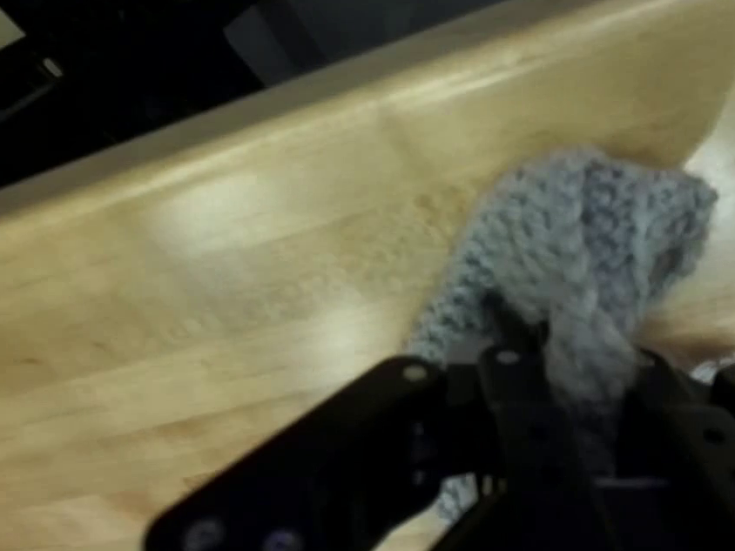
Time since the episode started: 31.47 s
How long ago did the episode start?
31.47 s ago.
Give me the range from the camera to the grey knit cloth at (538, 240).
Roughly 132 millimetres from the viewpoint.
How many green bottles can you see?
None.
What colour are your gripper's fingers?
They are black.
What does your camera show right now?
My black gripper is at a grey knitted cloth on a light wooden surface, with a dark area beyond its edge.
